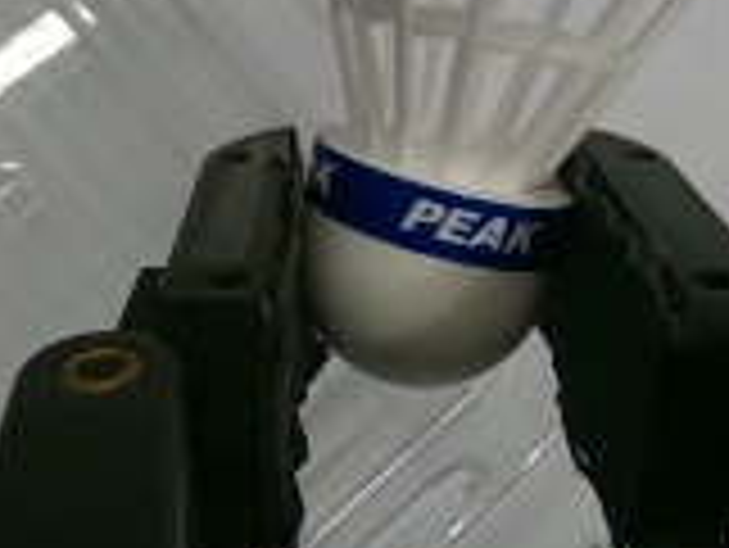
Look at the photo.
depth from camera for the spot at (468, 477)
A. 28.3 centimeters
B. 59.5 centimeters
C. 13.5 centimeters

A

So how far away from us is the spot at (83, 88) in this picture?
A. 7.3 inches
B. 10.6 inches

B

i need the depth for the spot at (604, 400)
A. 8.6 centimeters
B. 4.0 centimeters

A

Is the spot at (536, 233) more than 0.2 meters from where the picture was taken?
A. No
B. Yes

A

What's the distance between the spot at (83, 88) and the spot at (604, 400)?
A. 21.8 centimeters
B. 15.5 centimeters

A

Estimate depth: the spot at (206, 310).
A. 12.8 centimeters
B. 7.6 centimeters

B

